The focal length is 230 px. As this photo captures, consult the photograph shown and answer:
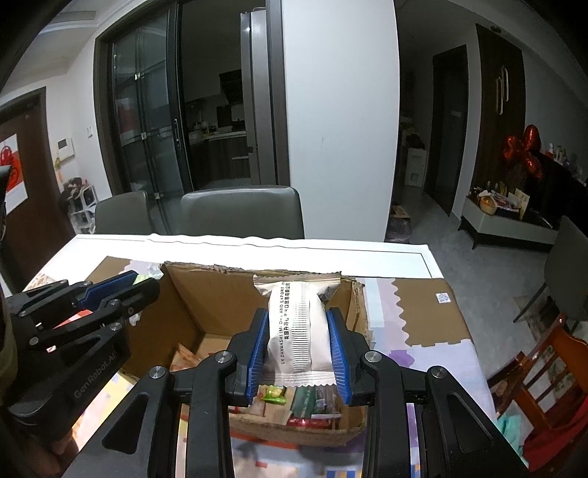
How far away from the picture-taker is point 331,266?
47.6cm

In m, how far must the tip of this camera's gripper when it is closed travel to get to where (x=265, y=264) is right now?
0.371

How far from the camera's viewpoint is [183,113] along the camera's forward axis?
46.31 inches

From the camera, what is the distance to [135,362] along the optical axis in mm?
180

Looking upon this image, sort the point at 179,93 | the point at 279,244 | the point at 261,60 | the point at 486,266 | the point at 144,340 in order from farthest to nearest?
1. the point at 486,266
2. the point at 179,93
3. the point at 261,60
4. the point at 279,244
5. the point at 144,340

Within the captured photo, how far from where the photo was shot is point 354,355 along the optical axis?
0.254 feet

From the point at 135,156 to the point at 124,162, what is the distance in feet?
0.494

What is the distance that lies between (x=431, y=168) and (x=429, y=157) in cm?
16.7

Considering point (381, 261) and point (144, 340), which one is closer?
point (144, 340)

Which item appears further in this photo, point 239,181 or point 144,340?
point 239,181

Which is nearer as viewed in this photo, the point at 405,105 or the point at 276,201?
the point at 276,201

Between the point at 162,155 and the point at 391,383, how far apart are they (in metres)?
1.809

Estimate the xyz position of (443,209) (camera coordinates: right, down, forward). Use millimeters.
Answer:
(1825, -545, 2387)

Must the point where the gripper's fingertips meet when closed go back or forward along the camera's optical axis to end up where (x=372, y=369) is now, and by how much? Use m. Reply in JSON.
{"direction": "back", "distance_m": 0.061}

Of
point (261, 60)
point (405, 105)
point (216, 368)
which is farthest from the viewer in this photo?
point (405, 105)

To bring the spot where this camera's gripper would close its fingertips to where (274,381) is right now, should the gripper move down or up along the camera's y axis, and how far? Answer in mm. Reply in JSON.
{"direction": "down", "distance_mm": 23}

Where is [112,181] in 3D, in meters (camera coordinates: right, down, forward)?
(-1.570, -0.605, 1.374)

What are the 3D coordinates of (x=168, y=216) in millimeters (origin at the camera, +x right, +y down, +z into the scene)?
(-1086, -307, 1671)

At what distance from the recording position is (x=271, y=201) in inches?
23.01

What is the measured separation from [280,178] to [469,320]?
148.7cm

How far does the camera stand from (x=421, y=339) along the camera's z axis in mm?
309

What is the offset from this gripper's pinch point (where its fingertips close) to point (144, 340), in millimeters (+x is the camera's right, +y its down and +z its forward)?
(-176, 63, 72)

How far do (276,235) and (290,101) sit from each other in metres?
0.835

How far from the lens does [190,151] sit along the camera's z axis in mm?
1350

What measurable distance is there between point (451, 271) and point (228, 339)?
176.1 cm

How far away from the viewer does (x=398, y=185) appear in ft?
9.925

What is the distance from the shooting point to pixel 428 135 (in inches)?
99.72
